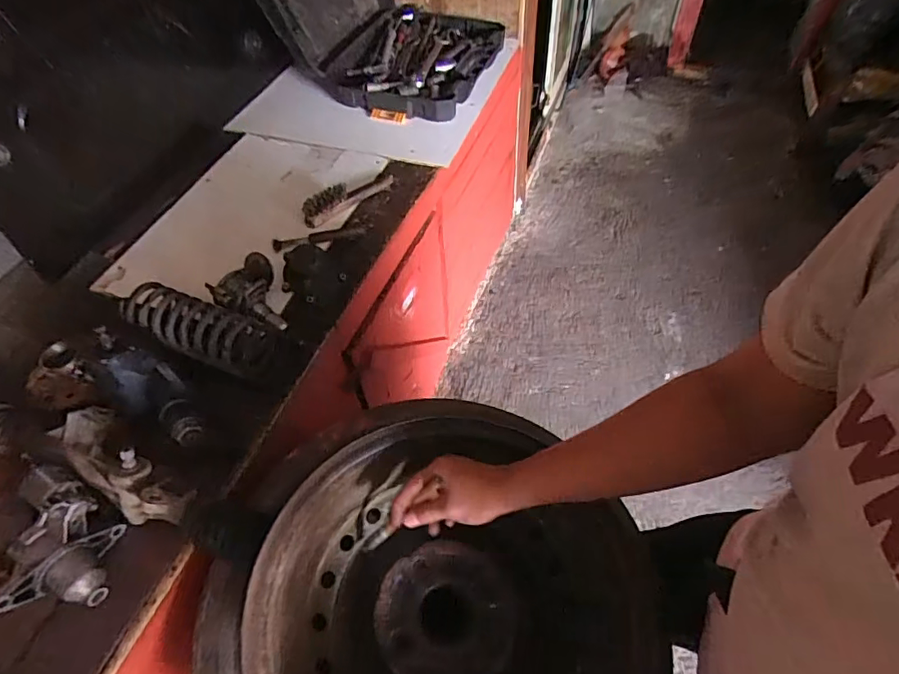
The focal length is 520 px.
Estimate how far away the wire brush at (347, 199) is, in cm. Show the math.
Edge pixels: (303, 223), (391, 174)
True span across the line of sight ~ 20.2 cm
Span in the image = sqrt((391 - 303)**2 + (223 - 174)**2) = 101 px
Distance from the camera = focal length * true span / span in the image = 520 * 20.2 / 101 = 104.0 cm
